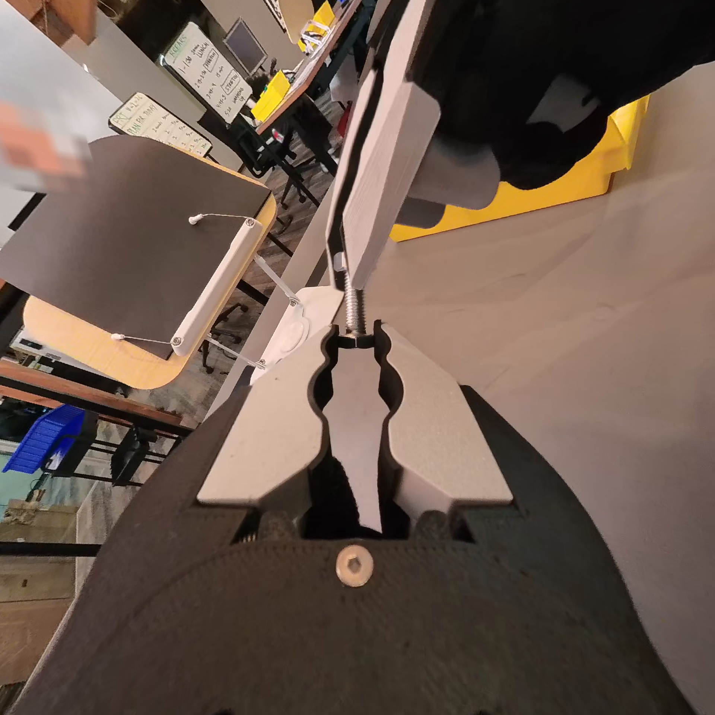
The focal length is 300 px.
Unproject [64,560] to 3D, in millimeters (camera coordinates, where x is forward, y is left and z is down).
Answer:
(2656, 2593, 1795)

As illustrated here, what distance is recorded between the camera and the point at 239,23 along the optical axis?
8.801ft

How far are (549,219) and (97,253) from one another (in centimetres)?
58.6

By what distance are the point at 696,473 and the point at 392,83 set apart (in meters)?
0.260

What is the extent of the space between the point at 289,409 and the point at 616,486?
0.759ft

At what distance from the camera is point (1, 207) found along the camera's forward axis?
9.808ft

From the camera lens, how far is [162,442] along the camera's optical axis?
105.18 inches

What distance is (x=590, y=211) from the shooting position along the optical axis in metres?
0.294

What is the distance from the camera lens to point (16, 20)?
2.931 metres

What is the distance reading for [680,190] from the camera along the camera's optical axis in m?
0.251

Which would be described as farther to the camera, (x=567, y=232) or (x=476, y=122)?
(x=567, y=232)

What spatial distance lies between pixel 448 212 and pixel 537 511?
0.393m

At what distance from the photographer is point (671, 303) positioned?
22.1cm

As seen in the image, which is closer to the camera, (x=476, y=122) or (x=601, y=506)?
(x=476, y=122)

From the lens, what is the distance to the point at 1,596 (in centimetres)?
209.3

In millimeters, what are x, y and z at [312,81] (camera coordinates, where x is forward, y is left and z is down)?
(1979, 294, -1821)

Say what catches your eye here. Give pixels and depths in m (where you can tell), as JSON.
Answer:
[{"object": "steel bolt", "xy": [354, 309], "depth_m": 0.132}, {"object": "yellow bin", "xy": [542, 193]}, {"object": "dark panel", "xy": [135, 232], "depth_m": 0.432}]

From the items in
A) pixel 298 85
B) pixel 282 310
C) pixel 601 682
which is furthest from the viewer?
pixel 298 85
